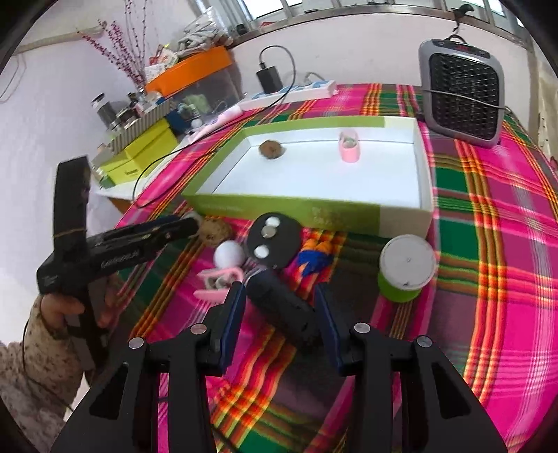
the point at <316, 296> depth value	10.8 centimeters
camera-to-point at <302, 219> distance	17.2 centimeters
the point at <352, 343> or the point at <440, 292> in front	the point at <352, 343>
the point at <93, 216> depth	77.2 centimeters
